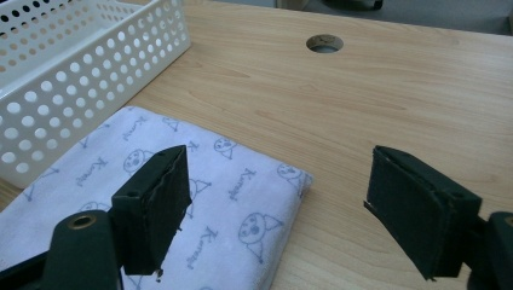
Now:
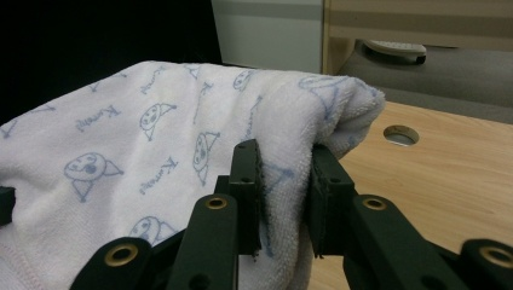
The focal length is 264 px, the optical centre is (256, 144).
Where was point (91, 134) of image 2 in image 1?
moved
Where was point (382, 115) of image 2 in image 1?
[309, 26]
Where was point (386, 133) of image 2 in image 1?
[311, 45]
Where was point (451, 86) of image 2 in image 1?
hidden
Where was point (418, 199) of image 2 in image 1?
[330, 102]
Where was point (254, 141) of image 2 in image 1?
moved
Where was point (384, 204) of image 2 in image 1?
on the gripper
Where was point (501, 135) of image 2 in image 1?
[426, 38]
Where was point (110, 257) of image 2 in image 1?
on the gripper
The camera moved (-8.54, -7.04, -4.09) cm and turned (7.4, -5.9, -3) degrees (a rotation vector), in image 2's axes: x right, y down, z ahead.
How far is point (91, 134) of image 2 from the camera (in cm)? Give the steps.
Match in image 1: it moved, so can't triangulate
Estimated depth ≈ 15.1 cm
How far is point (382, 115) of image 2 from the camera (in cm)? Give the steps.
Match in image 1: (309, 26)
Lens distortion: small
Corrected for the turn = (309, 26) rotated by (-7.4, 5.9, 3) degrees = (340, 66)
Disparity in y = 66 - 115 = -49 px
Pixels from centre = 66 - 144 = -78 px
Depth = (focal length · move down - pixels from centre · move ahead) / disparity = (264 · (-7.04) - (-78) · (-4.09)) / (-49) = (-1858.56 - 319.02) / (-49) = -2177.58 / (-49) = 44.4 cm
